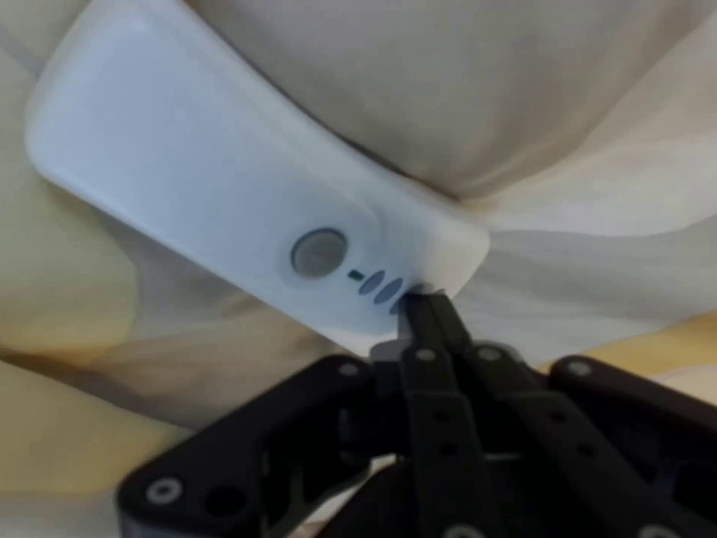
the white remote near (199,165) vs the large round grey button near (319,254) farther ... large round grey button
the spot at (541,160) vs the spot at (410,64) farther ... spot at (541,160)
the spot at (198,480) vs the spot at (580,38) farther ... spot at (580,38)
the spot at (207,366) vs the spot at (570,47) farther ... spot at (207,366)
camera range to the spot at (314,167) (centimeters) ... 11.9
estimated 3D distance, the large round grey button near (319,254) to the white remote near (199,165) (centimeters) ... 3.6
